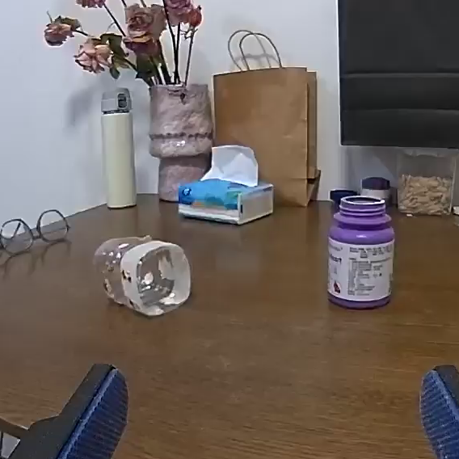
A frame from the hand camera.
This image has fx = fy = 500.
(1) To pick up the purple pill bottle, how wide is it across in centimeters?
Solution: Close to 6.0 centimeters.
